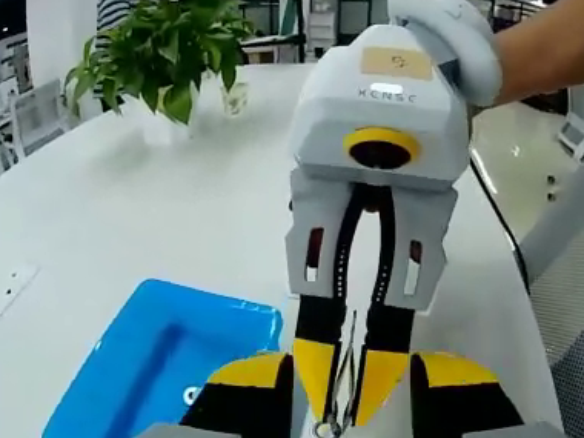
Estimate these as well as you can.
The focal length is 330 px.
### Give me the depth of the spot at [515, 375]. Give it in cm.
Somewhere near 19 cm.

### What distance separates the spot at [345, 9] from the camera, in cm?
I'd estimate 513 cm.

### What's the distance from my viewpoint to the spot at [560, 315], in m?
Depth: 0.24 m.

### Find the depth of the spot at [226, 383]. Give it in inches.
Estimated at 3 in.

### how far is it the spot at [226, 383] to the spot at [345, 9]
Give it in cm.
That's roughly 647 cm.

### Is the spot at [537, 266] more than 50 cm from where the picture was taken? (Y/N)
N

